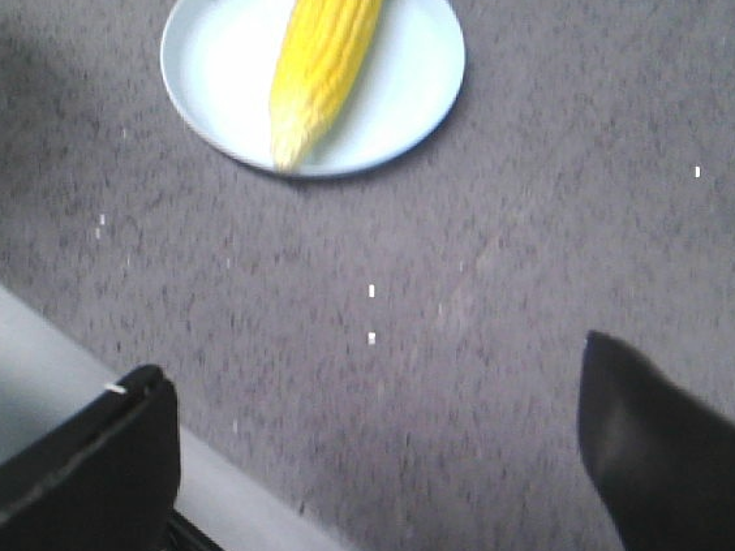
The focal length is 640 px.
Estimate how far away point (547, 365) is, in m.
0.333
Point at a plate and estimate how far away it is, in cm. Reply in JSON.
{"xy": [228, 18], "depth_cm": 42.1}
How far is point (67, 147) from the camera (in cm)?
37.5
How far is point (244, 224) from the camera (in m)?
0.359
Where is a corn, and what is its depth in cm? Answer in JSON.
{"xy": [332, 21], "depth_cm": 36.5}
